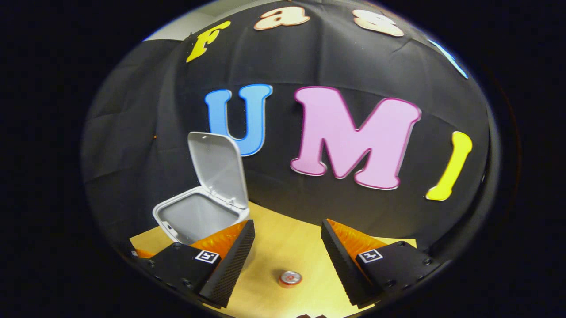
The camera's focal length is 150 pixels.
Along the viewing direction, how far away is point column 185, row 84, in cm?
46.5 centimetres.
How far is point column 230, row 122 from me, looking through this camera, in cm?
49.1 centimetres.
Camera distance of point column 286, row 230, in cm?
60.0 centimetres.
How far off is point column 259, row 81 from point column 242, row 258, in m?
0.501 metres.
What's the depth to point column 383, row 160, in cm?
33.1 centimetres.
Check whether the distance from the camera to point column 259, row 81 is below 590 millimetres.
Yes.
